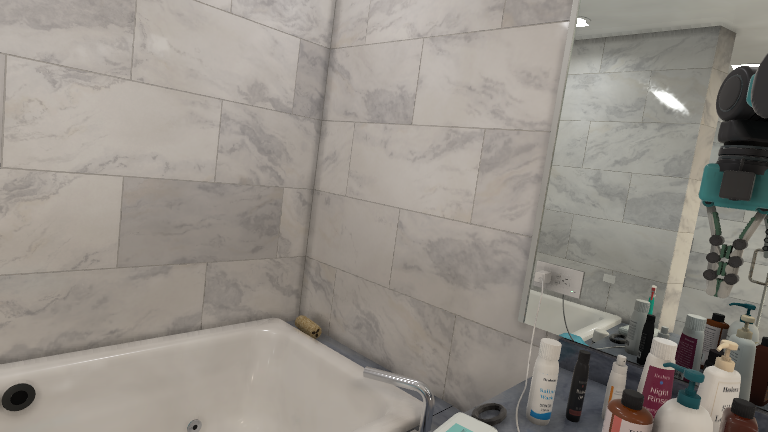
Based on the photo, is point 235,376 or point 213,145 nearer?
point 213,145

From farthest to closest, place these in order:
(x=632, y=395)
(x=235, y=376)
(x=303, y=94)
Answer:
1. (x=303, y=94)
2. (x=235, y=376)
3. (x=632, y=395)

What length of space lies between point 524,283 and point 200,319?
120.9 centimetres

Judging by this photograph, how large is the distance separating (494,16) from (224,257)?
50.94 inches

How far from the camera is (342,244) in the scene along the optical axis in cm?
189.4

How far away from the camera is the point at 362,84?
1.824 meters

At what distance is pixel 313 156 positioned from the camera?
200.0 centimetres

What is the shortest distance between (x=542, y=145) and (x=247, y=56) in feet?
3.657

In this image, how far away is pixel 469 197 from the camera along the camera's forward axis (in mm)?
1473

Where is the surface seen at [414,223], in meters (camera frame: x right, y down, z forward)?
(0.109, 0.027, 1.630)

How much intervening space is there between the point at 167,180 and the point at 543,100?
1.251m

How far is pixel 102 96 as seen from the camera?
1395 mm

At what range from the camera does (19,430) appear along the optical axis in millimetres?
1297

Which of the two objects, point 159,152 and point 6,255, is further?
point 159,152

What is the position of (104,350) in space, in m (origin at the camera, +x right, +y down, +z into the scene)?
(-0.913, 0.439, 1.490)

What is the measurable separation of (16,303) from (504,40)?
1.644m

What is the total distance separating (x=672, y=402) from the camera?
0.712m

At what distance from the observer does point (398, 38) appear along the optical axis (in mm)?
1694

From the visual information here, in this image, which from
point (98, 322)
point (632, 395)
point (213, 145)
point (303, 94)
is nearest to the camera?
point (632, 395)

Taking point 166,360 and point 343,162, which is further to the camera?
point 343,162

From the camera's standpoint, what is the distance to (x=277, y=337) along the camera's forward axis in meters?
1.847

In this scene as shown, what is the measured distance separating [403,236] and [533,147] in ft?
1.862

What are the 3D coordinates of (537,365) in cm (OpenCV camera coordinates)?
(31.2, 30.4, 92.8)
